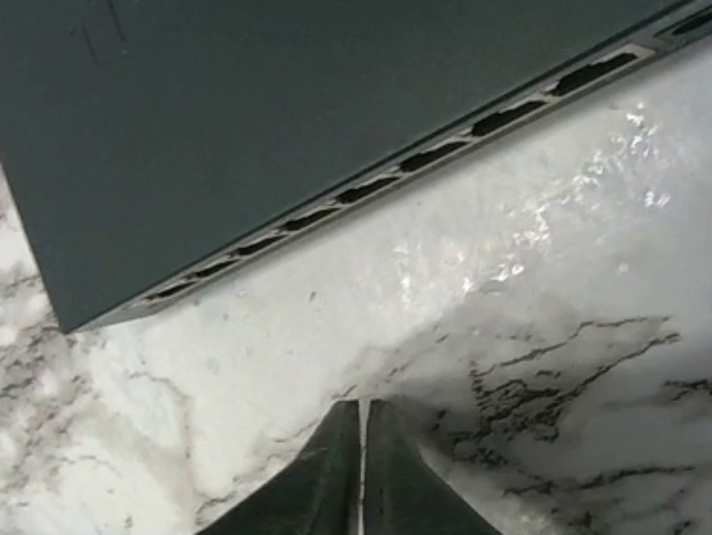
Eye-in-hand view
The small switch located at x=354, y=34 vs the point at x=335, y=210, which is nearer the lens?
The small switch located at x=354, y=34, it seems.
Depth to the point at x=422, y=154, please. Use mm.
The depth is 123 mm.
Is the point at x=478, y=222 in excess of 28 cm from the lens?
no
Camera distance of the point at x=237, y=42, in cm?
That's 12.7 cm.
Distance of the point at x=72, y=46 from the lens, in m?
Roughly 0.154 m from the viewpoint.
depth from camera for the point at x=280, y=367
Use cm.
The point at x=280, y=367 sits about 16.9 cm away.
